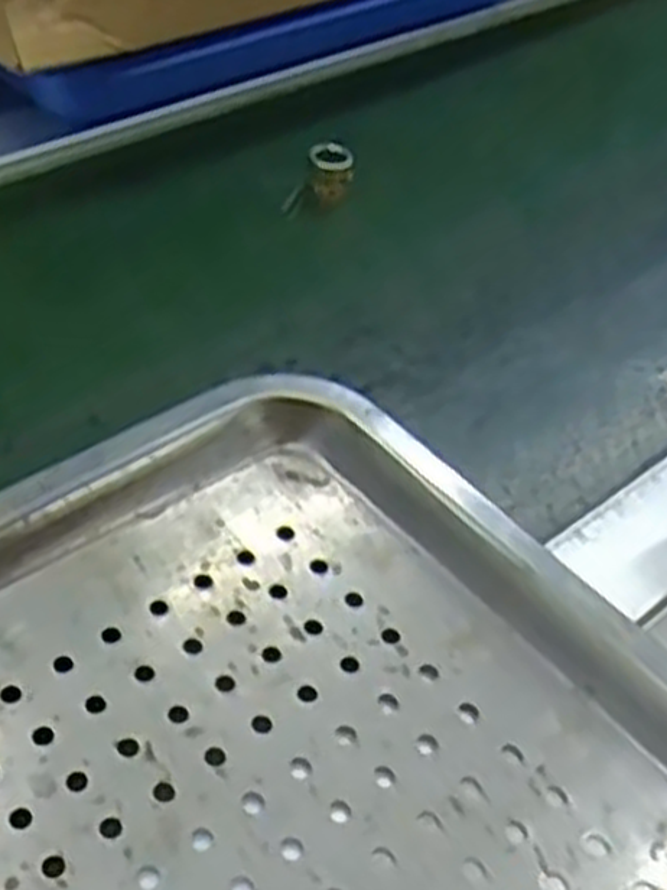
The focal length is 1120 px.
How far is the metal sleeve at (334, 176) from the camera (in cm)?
52.7
